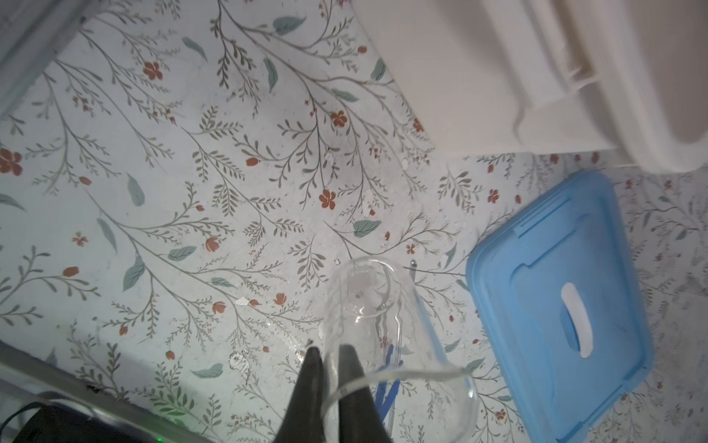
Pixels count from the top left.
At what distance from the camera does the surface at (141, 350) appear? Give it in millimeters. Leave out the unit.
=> 222
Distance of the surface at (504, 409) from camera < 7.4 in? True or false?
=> false
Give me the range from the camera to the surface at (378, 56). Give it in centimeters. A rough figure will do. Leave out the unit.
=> 25
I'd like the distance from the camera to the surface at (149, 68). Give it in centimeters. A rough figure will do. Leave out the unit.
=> 21
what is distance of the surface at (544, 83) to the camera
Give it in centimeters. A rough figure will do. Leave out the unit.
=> 11
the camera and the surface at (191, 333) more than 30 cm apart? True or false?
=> false
